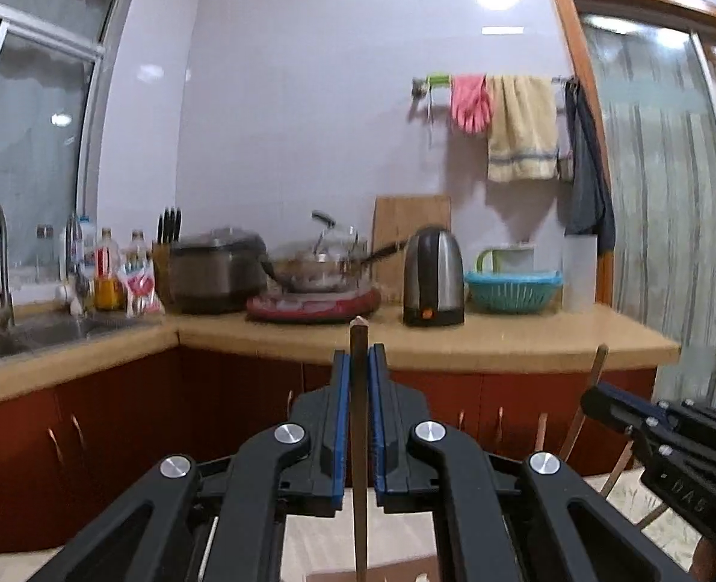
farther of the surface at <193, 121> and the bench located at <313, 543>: the surface at <193, 121>
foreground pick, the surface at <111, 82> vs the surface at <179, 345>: the surface at <179, 345>
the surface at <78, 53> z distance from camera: 963 millimeters
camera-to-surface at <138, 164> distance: 1283 millimeters
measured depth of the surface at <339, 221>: 1296 millimeters
